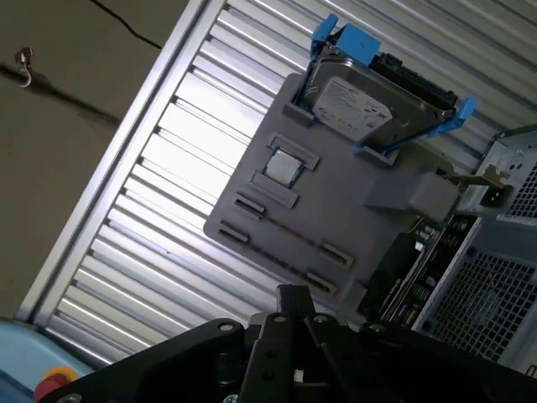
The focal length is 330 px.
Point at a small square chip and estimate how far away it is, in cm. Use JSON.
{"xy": [281, 168], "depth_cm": 35.9}
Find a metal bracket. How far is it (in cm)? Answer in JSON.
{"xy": [474, 180], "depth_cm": 27.2}
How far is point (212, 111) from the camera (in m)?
0.371
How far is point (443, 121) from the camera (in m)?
0.232
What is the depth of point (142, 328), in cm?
38.0
